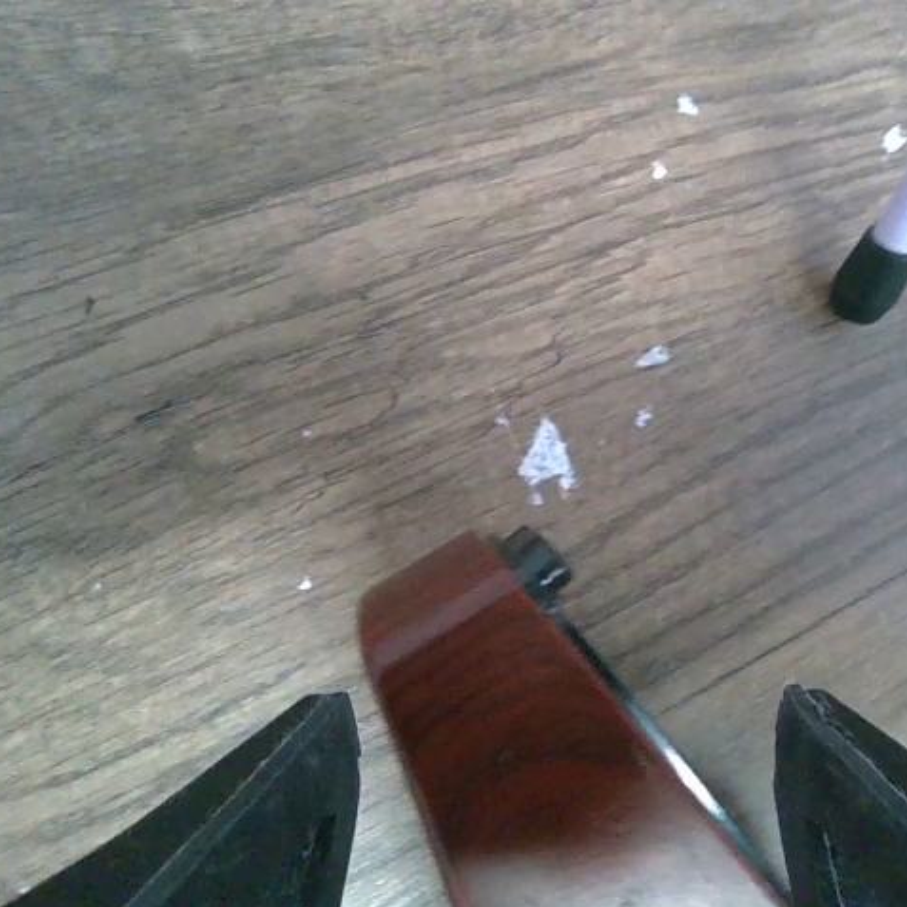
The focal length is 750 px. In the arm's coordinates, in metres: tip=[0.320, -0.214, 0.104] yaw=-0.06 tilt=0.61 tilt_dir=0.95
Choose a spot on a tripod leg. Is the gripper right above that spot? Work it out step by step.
Tripod leg: pixel (869, 280)
Going straight down, the gripper lands at: (552, 722)
Offset right in the image ≈ 0.121 m
Offset up in the image ≈ 0.093 m
Image right, in the arm's axes = (cos(yaw), sin(yaw)) = (cos(-0.06), sin(-0.06)) = (0.998, -0.060)
Image up, in the arm's axes = (-sin(yaw), cos(yaw)) = (0.060, 0.998)
Move = offset right × image right + offset up × image up = 0.121 × (0.998, -0.060) + 0.093 × (0.060, 0.998) = (0.126, 0.086) m
New position = tip + move = (0.320, -0.214) + (0.126, 0.086) = (0.446, -0.128) m
Length of the move = √(0.126² + 0.086²) = 0.153 m
Lined up (within 0.02 m)? 0.153 ≥ 0.02, so no
